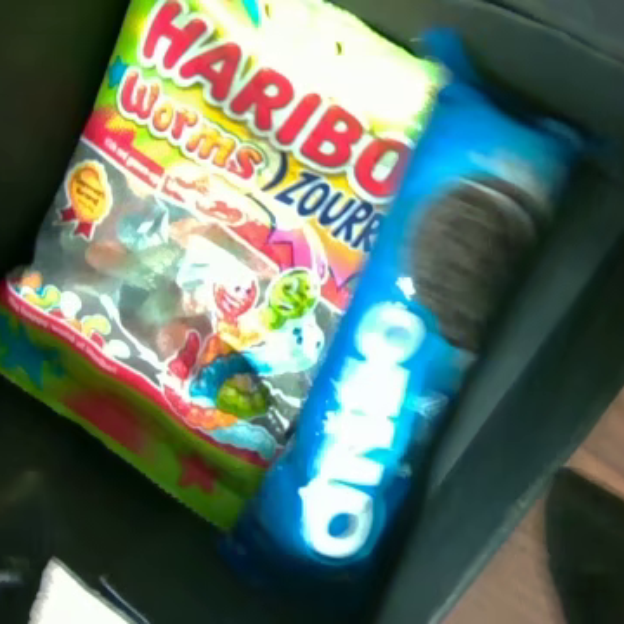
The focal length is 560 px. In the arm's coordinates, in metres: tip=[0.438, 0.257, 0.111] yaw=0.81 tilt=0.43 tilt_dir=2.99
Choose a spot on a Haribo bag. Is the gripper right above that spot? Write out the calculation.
Haribo bag: at (160, 326)
Spot straight below the gripper: (353, 408)
Gap right in the image ≈ -0.072 m
Gap up in the image ≈ 0.021 m
Image right, in the arm's axes = (cos(yaw), sin(yaw)) = (cos(0.81), sin(0.81)) = (0.689, 0.724)
Image up, in the arm's axes = (-sin(yaw), cos(yaw)) = (-0.724, 0.689)
Move = gap right · image right + gap up · image up = -0.072 · (0.689, 0.724) + 0.021 · (-0.724, 0.689) = (-0.065, -0.038) m
New position = tip + move = (0.438, 0.257) + (-0.065, -0.038) = (0.373, 0.219) m
Distance to move = √((-0.065)² + (-0.038)²) = 0.075 m
Lined up (within 0.02 m)? 0.075 ≥ 0.02, so no
